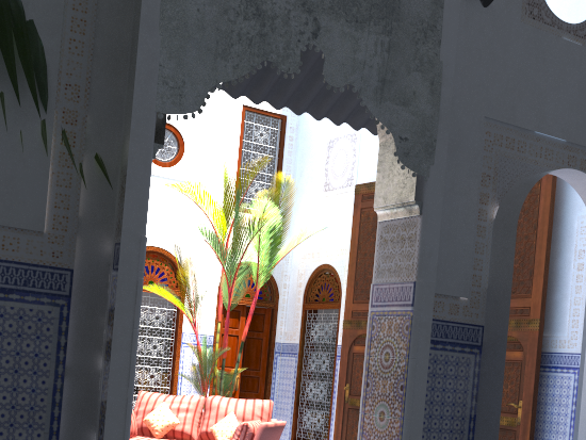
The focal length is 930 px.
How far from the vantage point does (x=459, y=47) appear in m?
4.06

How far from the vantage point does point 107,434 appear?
282 centimetres

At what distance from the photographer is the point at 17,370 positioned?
2.98 metres

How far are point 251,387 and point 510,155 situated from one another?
5.06m

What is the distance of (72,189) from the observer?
3147mm

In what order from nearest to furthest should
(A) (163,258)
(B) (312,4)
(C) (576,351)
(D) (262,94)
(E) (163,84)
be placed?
(E) (163,84) < (B) (312,4) < (D) (262,94) < (C) (576,351) < (A) (163,258)

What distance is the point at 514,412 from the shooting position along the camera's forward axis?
5.93 meters

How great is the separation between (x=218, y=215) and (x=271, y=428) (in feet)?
6.46

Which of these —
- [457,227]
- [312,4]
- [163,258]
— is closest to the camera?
[312,4]

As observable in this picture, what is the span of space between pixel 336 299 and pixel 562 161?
4.05 meters

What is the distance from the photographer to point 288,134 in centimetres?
904

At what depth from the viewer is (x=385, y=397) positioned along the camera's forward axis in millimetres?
3532

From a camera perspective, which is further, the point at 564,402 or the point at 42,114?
the point at 564,402

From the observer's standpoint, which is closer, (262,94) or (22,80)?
(22,80)

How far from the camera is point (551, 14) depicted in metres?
4.37

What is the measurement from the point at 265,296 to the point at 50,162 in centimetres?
576

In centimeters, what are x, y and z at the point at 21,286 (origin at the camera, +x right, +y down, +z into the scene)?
(-87, 21, 302)

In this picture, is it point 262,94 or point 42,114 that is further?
point 262,94

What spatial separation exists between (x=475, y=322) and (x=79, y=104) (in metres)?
1.88

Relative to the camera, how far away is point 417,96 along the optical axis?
3564mm

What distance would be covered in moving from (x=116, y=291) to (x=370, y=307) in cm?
120

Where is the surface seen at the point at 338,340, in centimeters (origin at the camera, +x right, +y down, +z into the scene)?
(39, 103, 799)

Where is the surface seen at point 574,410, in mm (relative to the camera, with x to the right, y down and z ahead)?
(1739, 1165, 5614)
